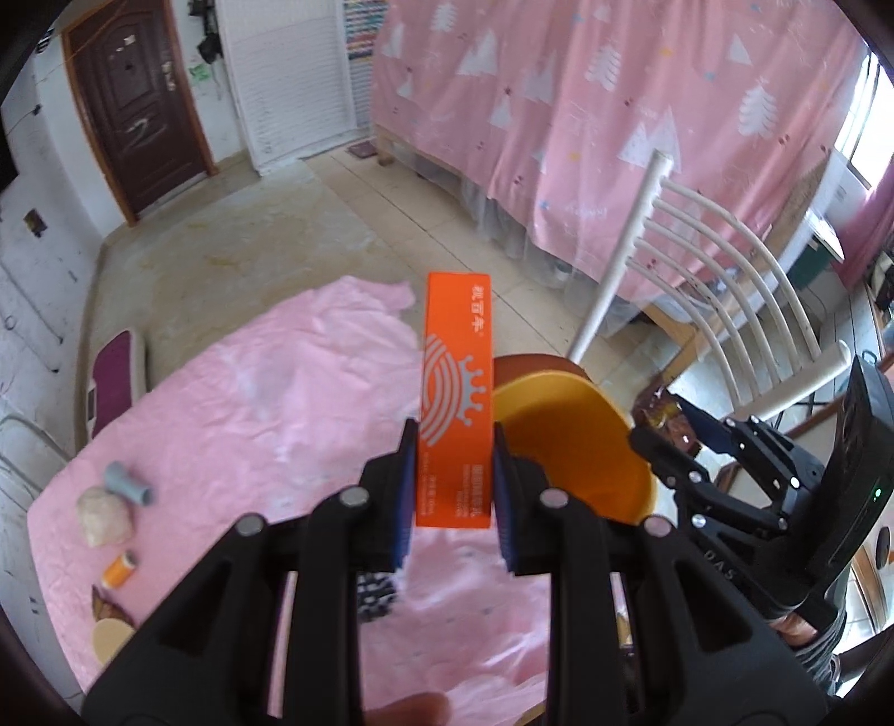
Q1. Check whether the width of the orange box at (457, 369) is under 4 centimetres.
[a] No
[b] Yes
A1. [b]

